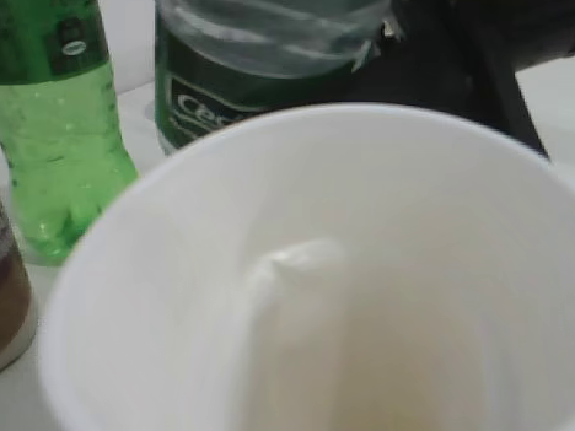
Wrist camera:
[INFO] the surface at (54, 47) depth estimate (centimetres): 25.6
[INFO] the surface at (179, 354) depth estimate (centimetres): 9.4
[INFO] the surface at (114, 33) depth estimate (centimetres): 50.0
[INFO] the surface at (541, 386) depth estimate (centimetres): 8.2
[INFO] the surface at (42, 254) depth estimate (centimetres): 30.4
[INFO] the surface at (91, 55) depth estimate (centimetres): 26.8
